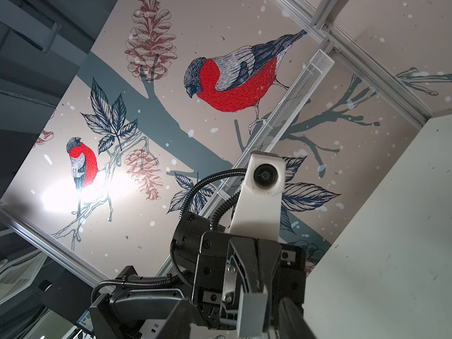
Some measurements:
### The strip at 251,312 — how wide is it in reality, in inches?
~0.6 in

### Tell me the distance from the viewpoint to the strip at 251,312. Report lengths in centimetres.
~10.8 cm

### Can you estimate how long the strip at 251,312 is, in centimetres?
~2.4 cm

